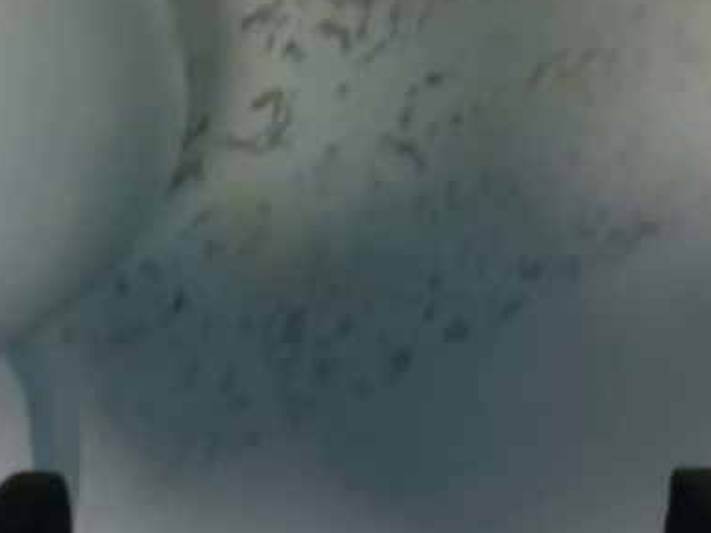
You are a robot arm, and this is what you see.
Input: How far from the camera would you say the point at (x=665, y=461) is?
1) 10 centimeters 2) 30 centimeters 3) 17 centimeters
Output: 3)
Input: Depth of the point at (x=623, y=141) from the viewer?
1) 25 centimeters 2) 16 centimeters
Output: 2)
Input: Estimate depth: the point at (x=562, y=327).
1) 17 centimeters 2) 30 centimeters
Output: 1)
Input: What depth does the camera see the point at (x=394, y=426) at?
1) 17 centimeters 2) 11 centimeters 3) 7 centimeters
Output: 1)
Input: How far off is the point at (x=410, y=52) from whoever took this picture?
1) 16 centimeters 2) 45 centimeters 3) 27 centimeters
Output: 1)
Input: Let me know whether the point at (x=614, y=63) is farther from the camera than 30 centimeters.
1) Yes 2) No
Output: 2)
